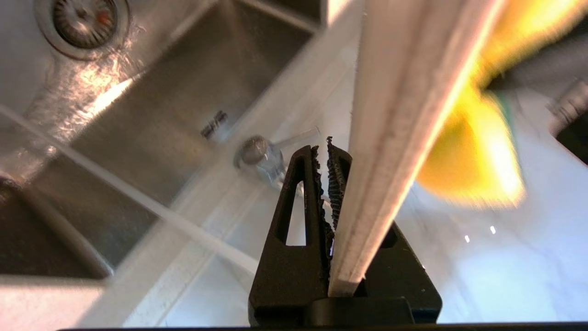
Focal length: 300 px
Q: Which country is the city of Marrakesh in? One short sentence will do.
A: Marrakesh is in Morocco.
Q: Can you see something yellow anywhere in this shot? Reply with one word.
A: Yes
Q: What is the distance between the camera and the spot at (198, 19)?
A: 52.6 cm
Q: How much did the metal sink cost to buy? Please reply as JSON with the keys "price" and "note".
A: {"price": null, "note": "The photo can't show what the sink cost."}
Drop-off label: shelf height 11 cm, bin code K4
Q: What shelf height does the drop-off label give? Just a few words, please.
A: 11 cm
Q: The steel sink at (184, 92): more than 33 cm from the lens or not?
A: Yes
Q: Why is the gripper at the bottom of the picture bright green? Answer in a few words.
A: It's black, not green.
